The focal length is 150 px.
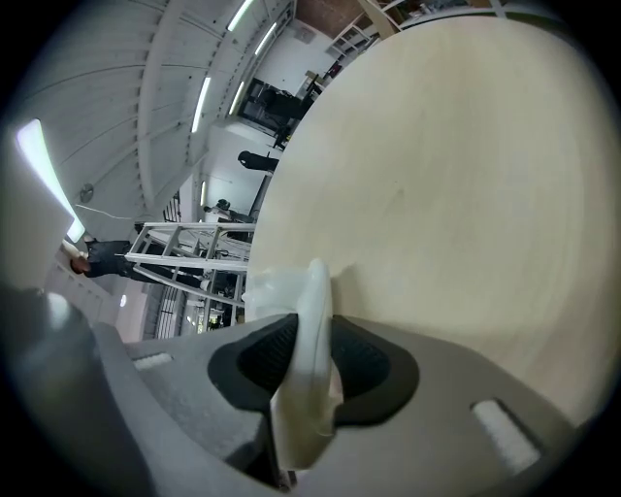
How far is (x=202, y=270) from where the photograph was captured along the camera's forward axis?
4.265 ft

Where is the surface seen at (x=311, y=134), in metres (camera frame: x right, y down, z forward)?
(-0.007, -0.299, 0.350)

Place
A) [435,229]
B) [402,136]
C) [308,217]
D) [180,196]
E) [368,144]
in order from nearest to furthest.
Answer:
[435,229] < [402,136] < [368,144] < [308,217] < [180,196]

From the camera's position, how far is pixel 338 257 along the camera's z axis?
0.148 m

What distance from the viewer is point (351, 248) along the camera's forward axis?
13.5 centimetres

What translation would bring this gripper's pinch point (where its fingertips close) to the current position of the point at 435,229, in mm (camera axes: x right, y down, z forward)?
(82, -61, -30)

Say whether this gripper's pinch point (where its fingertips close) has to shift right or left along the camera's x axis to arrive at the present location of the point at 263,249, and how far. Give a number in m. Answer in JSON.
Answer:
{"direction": "left", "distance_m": 0.154}

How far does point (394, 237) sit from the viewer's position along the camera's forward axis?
100 millimetres

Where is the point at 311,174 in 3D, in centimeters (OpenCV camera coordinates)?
(-0.5, -13.2, 26.7)

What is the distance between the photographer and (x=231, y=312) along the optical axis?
193.7cm

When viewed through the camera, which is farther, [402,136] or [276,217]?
[276,217]

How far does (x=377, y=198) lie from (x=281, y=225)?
0.260 meters

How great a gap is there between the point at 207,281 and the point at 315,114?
5.127 ft

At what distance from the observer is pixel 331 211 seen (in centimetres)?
17.8

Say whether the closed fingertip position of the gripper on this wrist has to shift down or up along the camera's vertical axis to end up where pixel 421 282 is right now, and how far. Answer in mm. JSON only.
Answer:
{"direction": "up", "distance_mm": 29}

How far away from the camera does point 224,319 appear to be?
1843mm

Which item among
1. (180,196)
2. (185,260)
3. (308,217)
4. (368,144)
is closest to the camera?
(368,144)

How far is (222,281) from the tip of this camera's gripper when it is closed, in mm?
2490

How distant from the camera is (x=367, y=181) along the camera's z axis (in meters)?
0.136

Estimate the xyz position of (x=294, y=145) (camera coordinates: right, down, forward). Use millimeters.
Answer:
(-76, -372, 495)

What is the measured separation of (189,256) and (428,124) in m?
1.762

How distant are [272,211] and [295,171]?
170 mm

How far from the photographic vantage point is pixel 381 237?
10.9 centimetres

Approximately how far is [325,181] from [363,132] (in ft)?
0.281

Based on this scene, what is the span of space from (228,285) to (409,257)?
2495 millimetres

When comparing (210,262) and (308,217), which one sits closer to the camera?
(308,217)

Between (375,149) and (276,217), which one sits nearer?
(375,149)
